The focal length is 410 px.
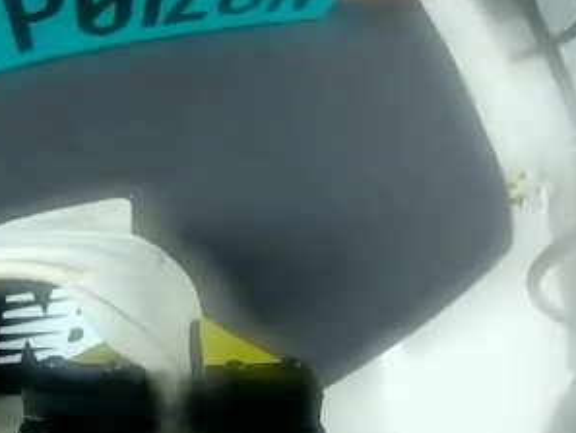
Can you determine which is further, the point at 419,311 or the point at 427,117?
the point at 427,117

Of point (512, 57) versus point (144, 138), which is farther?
point (512, 57)

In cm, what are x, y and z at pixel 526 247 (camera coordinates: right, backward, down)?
(121.6, -180.3, 18.3)

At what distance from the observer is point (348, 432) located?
1262 millimetres

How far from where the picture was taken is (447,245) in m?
0.494

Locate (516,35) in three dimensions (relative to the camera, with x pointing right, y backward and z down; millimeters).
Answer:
(1525, -2118, -1032)

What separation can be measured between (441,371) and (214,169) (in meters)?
1.451

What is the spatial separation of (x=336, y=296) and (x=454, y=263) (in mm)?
186

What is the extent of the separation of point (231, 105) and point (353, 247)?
0.193 metres

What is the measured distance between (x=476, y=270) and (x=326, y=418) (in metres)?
0.930

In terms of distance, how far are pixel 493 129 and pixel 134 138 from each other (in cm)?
188.8

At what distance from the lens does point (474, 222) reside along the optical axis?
524 mm

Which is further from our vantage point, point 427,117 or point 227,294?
point 427,117

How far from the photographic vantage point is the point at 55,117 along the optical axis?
0.319 m

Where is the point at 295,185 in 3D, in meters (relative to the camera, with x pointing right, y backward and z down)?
(0.008, -0.412, -0.031)

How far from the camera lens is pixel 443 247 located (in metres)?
0.490

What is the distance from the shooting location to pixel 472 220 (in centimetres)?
52.2

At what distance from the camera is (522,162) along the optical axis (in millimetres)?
1883

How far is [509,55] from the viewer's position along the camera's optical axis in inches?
79.31

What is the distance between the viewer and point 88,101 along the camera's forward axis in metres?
0.334

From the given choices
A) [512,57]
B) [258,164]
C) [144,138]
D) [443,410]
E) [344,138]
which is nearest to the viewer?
[144,138]

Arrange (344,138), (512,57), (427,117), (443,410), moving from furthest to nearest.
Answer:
(512,57) > (443,410) > (427,117) > (344,138)

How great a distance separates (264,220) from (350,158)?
12.4 cm
